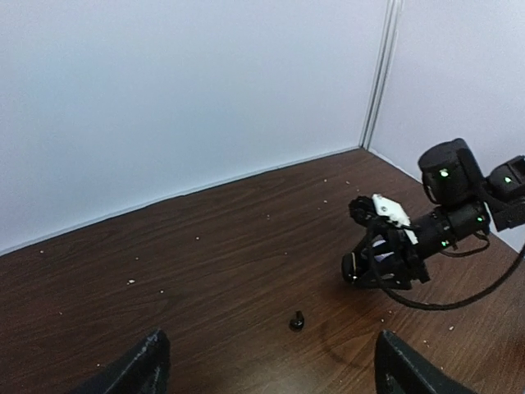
In the photo, the black earbud is found to the right of the gripper.
Moving straight along its axis, the tool tip reaches the level of the black earbud after 7.4 inches.
